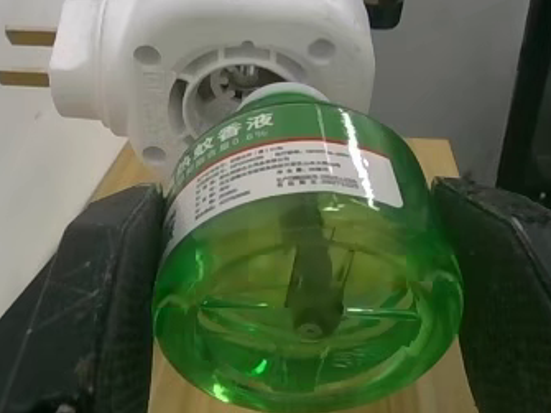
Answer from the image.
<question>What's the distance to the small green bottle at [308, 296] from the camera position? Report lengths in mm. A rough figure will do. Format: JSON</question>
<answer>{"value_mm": 84}</answer>
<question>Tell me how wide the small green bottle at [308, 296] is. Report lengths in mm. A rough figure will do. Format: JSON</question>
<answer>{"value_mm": 38}</answer>
